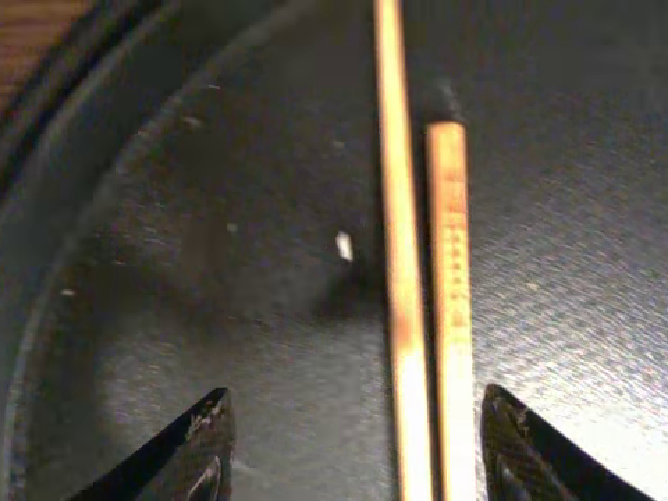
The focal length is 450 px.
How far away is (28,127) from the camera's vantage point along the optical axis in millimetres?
99

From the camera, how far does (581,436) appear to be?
125 millimetres

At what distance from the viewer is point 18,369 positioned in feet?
0.38

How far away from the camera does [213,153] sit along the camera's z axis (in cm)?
11.2

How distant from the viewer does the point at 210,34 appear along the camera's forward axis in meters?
0.10

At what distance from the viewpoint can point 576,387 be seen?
123 millimetres

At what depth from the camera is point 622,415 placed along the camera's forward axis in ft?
0.41

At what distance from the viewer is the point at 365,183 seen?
0.371 feet

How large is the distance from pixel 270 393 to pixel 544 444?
75 mm

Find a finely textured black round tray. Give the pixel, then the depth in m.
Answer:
(639, 251), 0.117 m

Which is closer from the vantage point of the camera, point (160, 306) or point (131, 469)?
point (131, 469)

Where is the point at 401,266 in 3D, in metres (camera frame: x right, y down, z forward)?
(0.017, 0.004, 0.113)

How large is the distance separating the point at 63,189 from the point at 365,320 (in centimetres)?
7.9

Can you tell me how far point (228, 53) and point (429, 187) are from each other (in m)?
0.06

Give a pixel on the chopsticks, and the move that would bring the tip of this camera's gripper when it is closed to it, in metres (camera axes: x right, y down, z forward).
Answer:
(398,280), offset (0.011, -0.026, 0.019)

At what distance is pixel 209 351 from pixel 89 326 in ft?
0.10

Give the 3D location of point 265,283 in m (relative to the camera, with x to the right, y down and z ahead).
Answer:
(-0.018, 0.008, 0.118)

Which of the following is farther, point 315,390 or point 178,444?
point 315,390
